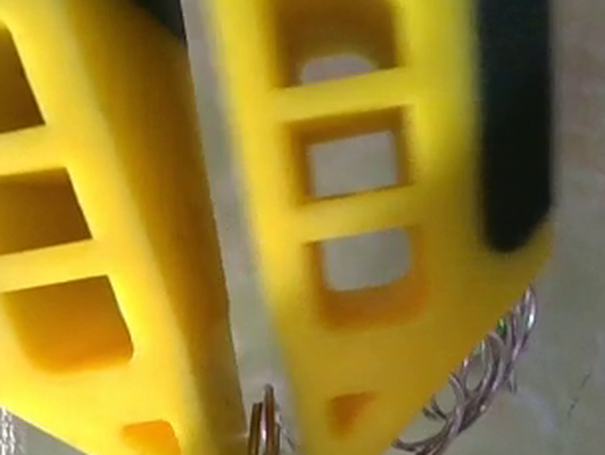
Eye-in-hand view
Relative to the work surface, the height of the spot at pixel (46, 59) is 228 millimeters.
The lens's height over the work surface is 283 millimeters.
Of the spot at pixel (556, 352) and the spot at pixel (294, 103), the spot at pixel (556, 352) is lower.
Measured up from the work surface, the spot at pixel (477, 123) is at 227 millimeters.
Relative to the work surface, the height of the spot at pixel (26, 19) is 230 millimeters.
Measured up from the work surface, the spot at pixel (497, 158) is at 225 millimeters.
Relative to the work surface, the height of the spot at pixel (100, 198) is 220 millimeters.
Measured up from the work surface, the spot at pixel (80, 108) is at 225 millimeters.
